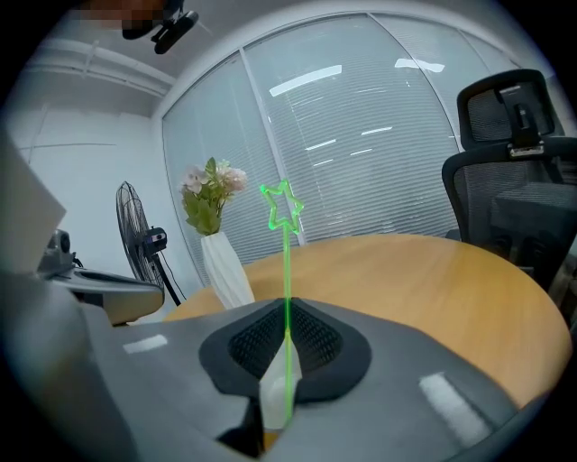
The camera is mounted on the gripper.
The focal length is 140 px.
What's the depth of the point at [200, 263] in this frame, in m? 1.168
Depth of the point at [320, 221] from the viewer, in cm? 75.1
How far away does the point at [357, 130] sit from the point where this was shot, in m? 0.579
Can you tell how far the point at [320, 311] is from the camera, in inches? 3.3
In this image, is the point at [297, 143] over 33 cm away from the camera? yes
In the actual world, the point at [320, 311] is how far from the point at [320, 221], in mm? 695
